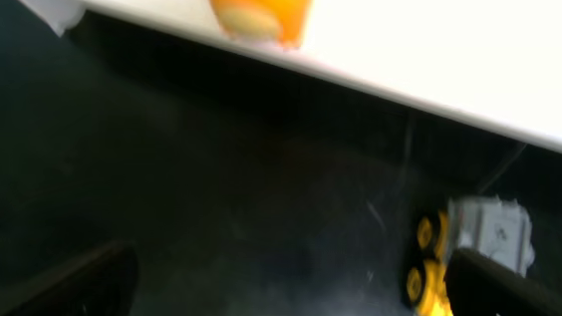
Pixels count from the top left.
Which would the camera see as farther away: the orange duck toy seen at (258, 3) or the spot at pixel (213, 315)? spot at pixel (213, 315)
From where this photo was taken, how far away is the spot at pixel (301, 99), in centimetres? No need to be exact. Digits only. 32
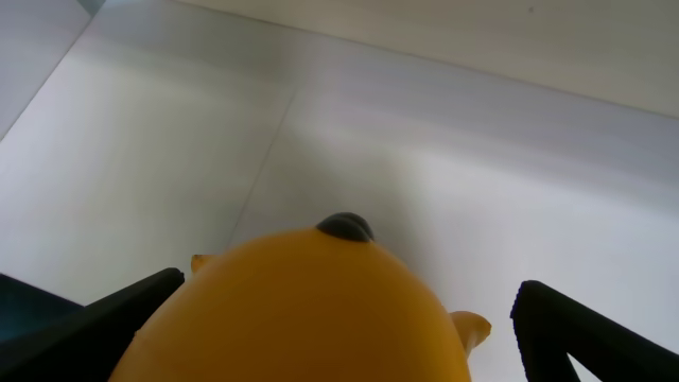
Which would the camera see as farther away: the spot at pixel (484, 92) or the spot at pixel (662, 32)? spot at pixel (484, 92)
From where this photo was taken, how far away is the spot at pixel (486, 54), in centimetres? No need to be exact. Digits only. 19
